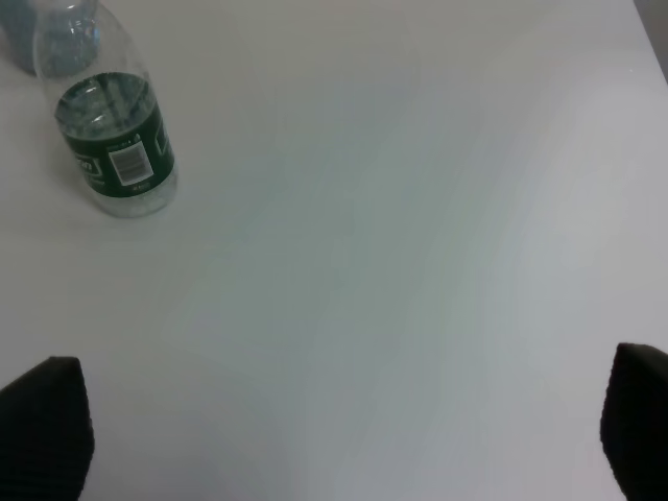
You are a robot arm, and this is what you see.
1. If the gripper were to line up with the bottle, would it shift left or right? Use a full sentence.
In the photo, the bottle is found to the left of the gripper.
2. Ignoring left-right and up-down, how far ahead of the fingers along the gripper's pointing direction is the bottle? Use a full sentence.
Along where the gripper points, the separation between its tips and the bottle is 0.243 m.
